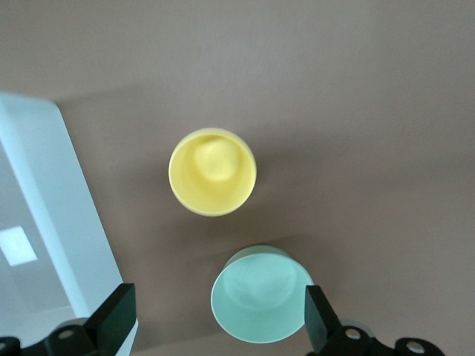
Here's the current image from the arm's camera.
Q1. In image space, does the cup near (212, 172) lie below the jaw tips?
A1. no

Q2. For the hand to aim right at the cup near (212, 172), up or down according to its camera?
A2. up

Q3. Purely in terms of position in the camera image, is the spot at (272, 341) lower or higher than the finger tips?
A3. lower

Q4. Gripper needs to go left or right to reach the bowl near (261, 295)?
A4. right

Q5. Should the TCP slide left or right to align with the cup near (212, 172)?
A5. left

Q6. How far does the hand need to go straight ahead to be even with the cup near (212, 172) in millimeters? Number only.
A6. 177

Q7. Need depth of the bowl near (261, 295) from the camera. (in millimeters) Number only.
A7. 381

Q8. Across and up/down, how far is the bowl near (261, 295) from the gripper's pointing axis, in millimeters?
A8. right: 39, then down: 108

